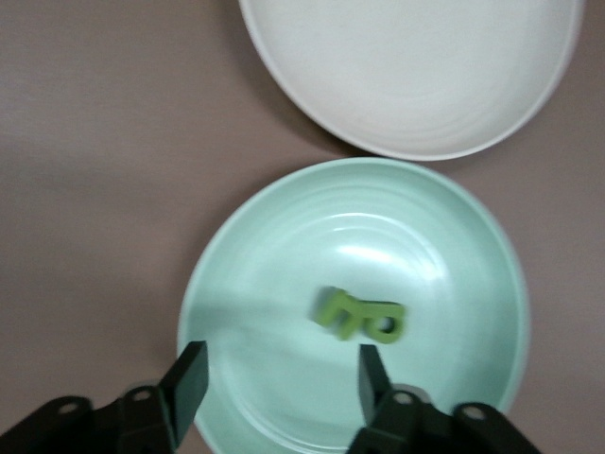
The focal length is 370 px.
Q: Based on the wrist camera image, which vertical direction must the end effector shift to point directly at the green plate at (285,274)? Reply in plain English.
Up, as the camera sees it.
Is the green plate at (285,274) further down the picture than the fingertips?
No.
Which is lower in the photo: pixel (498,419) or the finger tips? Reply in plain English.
Pixel (498,419) is lower in the photo.
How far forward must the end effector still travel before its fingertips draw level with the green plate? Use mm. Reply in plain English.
53 mm from the fingertips.
